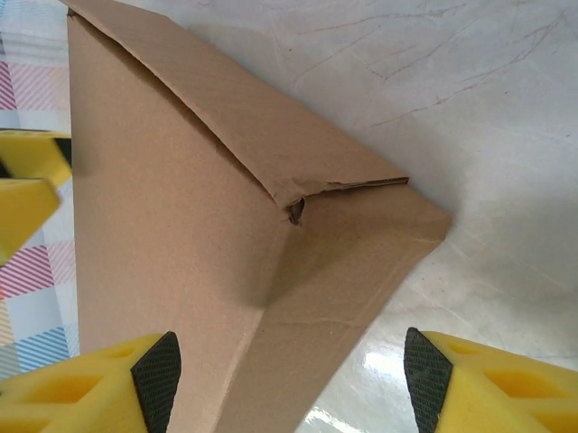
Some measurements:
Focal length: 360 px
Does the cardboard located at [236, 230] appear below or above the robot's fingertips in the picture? above
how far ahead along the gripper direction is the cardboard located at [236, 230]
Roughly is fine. around 1 cm
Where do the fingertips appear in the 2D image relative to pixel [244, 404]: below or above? above
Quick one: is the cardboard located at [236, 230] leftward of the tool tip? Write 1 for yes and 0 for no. 1
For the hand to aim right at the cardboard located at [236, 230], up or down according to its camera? up
